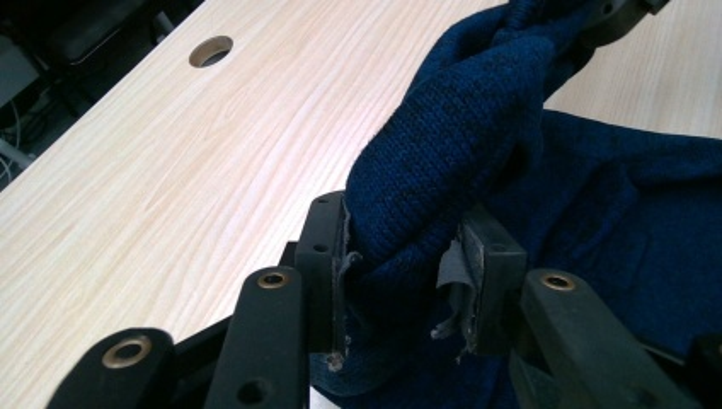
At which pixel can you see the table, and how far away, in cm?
[169,169], 30.1 cm

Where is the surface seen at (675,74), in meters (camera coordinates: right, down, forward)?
(0.203, -0.084, 0.237)

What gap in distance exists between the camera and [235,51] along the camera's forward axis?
1.216 feet

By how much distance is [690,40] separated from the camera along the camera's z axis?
24.8cm

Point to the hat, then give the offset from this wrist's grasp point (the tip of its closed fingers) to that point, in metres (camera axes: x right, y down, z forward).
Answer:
[475,126], offset (0.016, -0.025, -0.031)

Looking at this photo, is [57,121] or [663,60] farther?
[57,121]

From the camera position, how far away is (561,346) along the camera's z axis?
0.178 feet

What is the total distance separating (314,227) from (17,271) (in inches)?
12.61

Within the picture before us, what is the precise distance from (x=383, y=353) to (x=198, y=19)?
0.453 meters

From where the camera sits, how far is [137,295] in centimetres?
24.4

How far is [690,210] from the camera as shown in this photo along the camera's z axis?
0.186 metres

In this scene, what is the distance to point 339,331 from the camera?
3.08 inches

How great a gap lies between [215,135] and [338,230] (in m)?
0.258

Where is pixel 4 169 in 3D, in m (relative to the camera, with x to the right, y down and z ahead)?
(-1.403, -0.139, 1.443)

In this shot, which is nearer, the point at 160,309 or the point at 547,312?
the point at 547,312

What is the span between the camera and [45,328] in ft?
0.813

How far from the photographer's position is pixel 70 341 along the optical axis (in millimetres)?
237

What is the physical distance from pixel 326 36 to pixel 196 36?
16.3 cm

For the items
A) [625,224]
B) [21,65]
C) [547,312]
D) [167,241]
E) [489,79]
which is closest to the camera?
[547,312]
